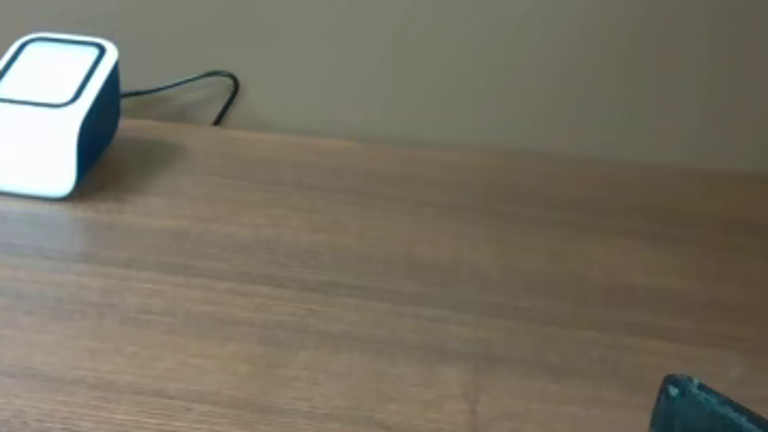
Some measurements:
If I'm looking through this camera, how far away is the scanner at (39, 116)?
The depth is 49.2 cm.
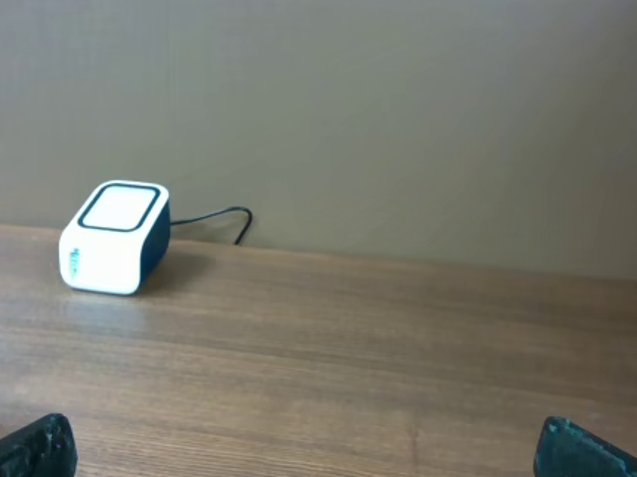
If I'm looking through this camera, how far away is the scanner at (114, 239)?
The depth is 49.0 cm.
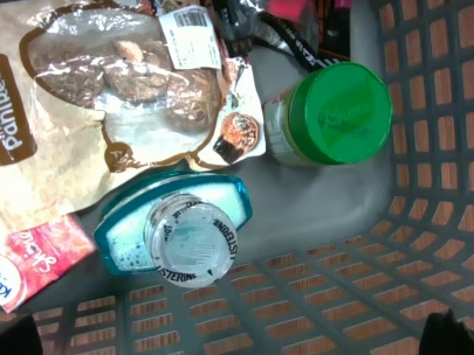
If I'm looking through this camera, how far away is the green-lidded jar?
The depth is 24.2 cm.
